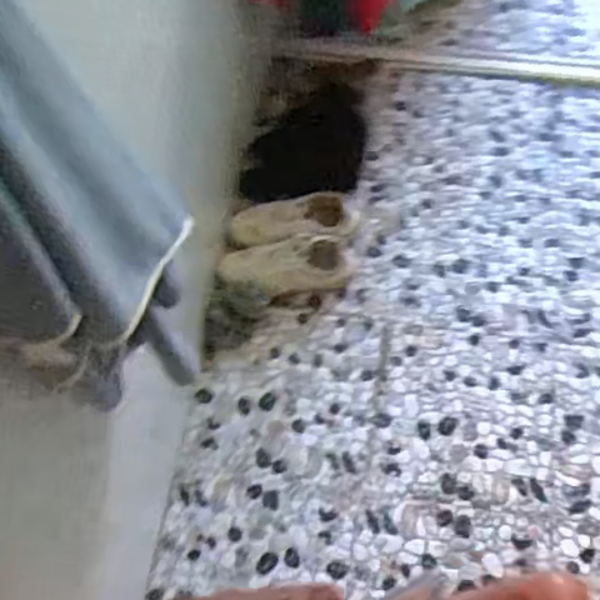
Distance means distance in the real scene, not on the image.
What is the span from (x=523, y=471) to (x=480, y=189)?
53.2 centimetres

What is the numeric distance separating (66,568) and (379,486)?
19.02 inches

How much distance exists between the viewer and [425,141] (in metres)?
1.506

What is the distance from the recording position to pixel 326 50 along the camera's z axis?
155.6 cm

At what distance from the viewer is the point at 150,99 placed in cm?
158.3

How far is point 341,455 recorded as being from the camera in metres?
1.252

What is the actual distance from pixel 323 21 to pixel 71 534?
1061 millimetres

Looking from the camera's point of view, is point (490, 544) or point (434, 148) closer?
point (490, 544)

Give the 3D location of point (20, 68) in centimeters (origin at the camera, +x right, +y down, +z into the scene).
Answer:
(-18.1, -15.1, 52.2)

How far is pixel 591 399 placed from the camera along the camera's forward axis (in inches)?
49.64

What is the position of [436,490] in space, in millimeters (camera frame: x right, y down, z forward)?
(215, 300, 1215)

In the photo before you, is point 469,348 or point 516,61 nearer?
point 469,348

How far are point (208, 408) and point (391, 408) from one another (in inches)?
11.86

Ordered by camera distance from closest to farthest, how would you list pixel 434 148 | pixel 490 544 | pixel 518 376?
pixel 490 544
pixel 518 376
pixel 434 148

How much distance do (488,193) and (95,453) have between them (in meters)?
0.828

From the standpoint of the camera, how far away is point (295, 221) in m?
1.375

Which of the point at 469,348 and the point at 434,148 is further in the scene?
the point at 434,148

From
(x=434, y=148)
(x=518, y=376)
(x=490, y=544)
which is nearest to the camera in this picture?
(x=490, y=544)

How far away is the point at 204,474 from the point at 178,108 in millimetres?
753

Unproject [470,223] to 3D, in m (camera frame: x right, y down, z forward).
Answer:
(0.313, -0.141, 1.423)

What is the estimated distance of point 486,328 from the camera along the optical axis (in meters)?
1.327

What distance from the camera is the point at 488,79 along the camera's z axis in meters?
1.563

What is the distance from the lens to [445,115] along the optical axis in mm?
1536
